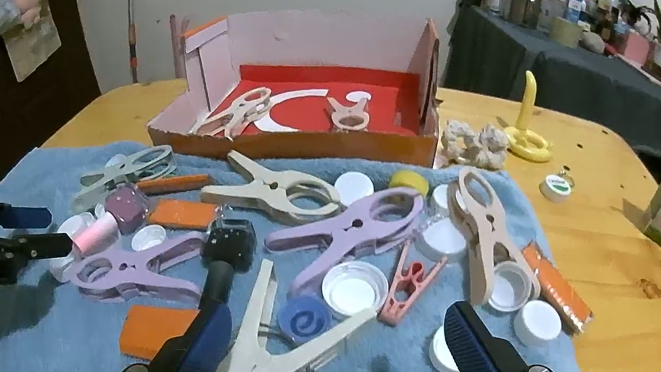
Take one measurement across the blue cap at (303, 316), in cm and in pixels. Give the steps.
Physical span ≈ 3.2 cm
Endpoints: (279, 327), (328, 307)
Apparent span = sqrt((328 - 279)^2 + (327 - 307)^2) = 53 px
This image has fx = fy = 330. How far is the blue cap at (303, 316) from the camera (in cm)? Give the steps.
Depth = focal length * physical span / apparent span = 330 * 3.2 / 53 = 19.9 cm
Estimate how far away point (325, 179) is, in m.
0.27
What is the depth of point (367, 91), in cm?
41.8
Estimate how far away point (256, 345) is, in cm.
16.0
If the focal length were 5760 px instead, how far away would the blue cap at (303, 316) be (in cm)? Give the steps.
Depth = focal length * physical span / apparent span = 5760 * 3.2 / 53 = 347.8 cm
